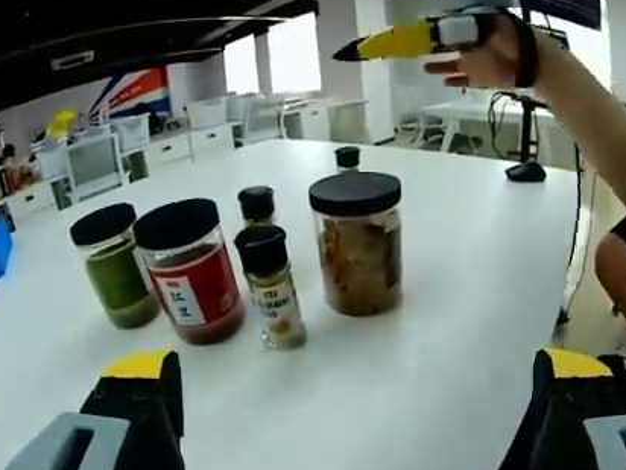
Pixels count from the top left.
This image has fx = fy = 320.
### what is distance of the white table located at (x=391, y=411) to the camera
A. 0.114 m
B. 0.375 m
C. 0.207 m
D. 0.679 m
C. 0.207 m

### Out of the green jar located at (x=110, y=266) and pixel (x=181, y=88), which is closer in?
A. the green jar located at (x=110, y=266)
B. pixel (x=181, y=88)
A. the green jar located at (x=110, y=266)

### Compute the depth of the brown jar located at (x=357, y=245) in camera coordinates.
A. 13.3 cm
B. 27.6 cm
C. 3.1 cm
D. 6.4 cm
B. 27.6 cm

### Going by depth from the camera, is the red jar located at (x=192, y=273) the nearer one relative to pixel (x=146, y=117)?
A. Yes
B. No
A. Yes

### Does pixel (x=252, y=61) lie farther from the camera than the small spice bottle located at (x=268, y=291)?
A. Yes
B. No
A. Yes

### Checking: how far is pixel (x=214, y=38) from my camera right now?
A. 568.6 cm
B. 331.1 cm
A. 568.6 cm

